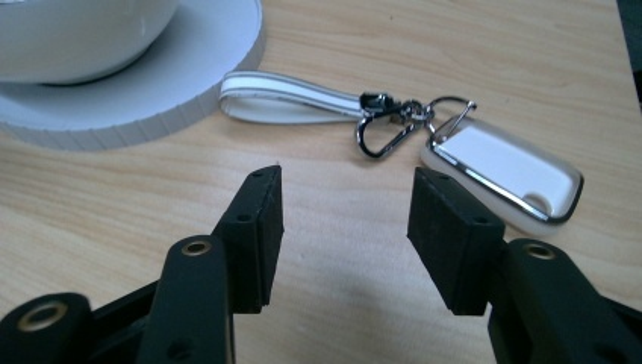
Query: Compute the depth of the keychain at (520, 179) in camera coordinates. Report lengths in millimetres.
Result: Approximately 146 mm
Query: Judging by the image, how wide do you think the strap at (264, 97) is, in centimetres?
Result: Approximately 2.3 cm
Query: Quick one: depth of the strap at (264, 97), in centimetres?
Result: Approximately 15.7 cm
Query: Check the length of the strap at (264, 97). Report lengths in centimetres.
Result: Approximately 7.0 cm
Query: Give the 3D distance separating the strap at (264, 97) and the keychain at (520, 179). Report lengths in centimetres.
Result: Approximately 12.3 cm
